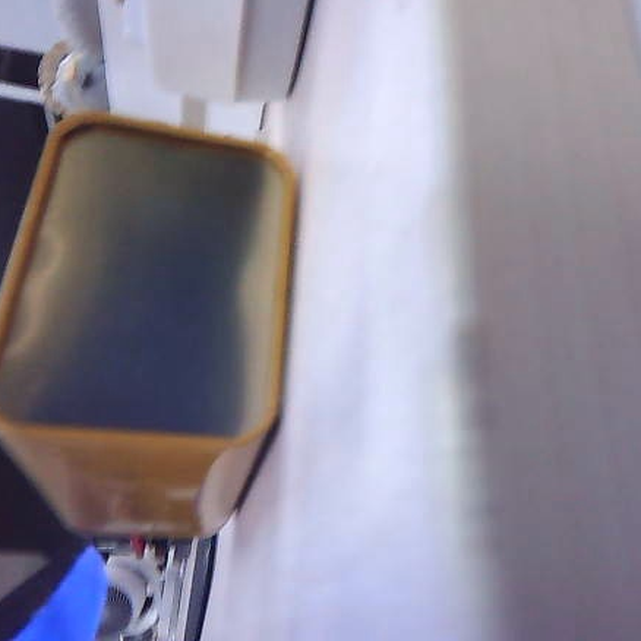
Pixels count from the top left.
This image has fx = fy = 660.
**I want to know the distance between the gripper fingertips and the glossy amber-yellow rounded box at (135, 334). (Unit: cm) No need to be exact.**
approximately 8 cm

